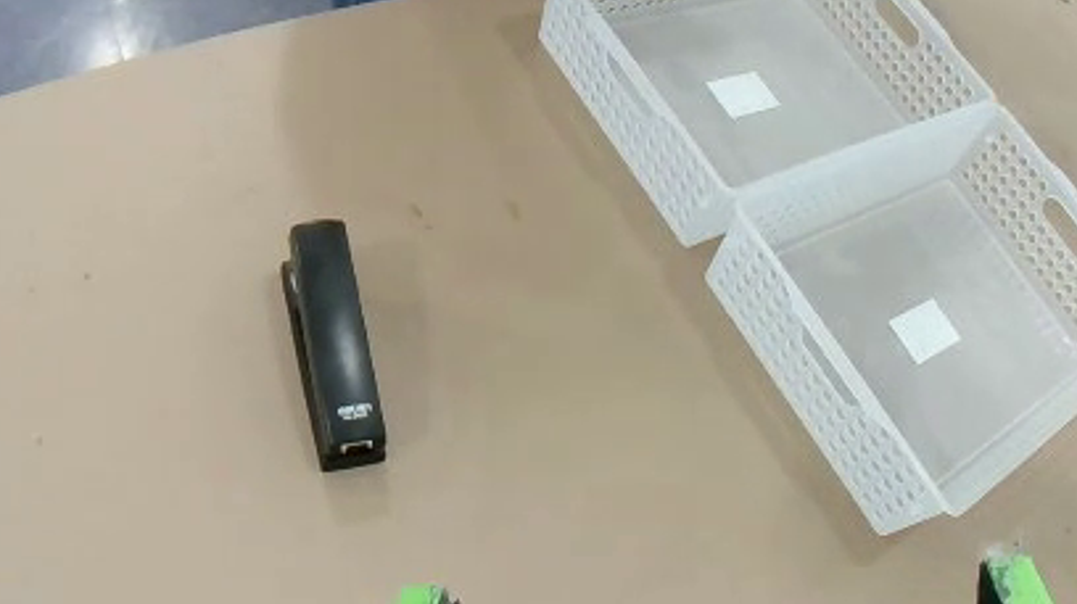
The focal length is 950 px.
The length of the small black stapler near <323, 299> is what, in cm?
Approximately 11.8 cm.
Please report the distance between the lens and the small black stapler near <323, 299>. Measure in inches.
Approximately 16.8 in.
